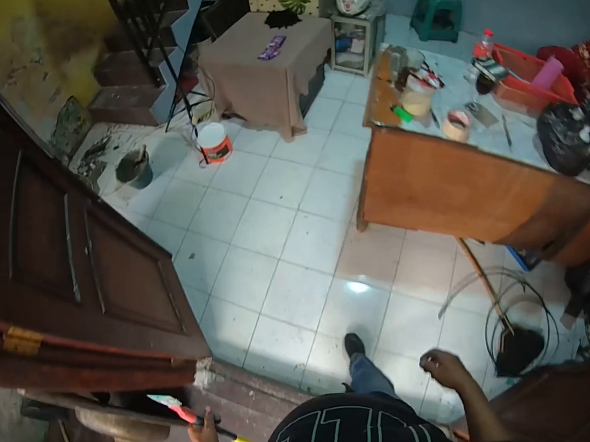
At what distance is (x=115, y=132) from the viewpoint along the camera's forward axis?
239.8cm

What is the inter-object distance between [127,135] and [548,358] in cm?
340.0

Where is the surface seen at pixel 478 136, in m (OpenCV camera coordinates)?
(0.550, -0.273, 0.818)

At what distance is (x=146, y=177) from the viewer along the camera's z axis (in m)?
2.046

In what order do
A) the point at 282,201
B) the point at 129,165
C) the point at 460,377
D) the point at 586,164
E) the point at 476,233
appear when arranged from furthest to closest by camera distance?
the point at 129,165
the point at 282,201
the point at 476,233
the point at 586,164
the point at 460,377

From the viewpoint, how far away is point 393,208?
1.211 meters

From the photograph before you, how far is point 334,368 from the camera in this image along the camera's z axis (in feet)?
4.531

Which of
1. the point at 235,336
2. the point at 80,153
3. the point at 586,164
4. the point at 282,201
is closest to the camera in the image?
the point at 586,164

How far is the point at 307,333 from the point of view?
1.490 metres

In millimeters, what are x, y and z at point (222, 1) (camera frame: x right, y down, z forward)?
(-835, -2257, 2583)

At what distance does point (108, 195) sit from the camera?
2.045m

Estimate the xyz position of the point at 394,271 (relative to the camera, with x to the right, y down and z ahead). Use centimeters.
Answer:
(51.6, 26.0, 155.6)

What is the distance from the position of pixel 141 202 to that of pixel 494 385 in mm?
2418

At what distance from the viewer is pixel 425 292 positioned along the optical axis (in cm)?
147.2

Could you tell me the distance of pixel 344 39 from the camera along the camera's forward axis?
82.74 inches

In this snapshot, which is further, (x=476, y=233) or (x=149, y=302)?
(x=476, y=233)

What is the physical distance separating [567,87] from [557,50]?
1462 mm

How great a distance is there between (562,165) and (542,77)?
40.9 cm

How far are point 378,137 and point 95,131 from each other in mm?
2634

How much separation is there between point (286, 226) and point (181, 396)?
105.0cm

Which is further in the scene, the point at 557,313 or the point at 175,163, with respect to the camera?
the point at 175,163

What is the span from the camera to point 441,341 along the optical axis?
4.372ft
